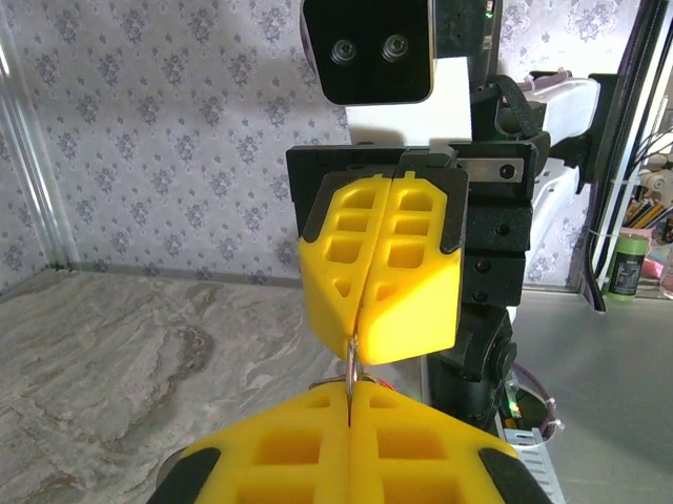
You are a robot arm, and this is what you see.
What's the depth of the surface at (384, 193) in this frame?
about 14.0 cm
Who is nearer to the camera, the surface at (133, 316) or the surface at (364, 278)?
the surface at (364, 278)
Seen from the camera, which is farther off, the surface at (537, 448) or the surface at (395, 300)?
the surface at (537, 448)
What's the depth of the surface at (36, 216) in this frame?
about 79.7 cm
how far between the surface at (133, 316) and the surface at (384, 193)
about 62.8 cm
How far back from the lens is the surface at (531, 93)?
about 34.6 cm
how far apart the surface at (531, 93) and the surface at (537, 448)
about 36.0 cm
